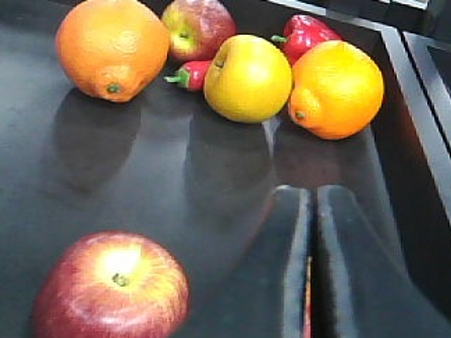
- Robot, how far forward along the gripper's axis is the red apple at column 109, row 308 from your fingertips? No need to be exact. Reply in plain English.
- The fingertips would draw level with the red apple at column 109, row 308 after a forward move of 18 cm.
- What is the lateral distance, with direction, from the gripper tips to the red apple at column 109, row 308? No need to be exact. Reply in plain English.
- The left-right offset of the red apple at column 109, row 308 with respect to the end effector is 10 cm left.
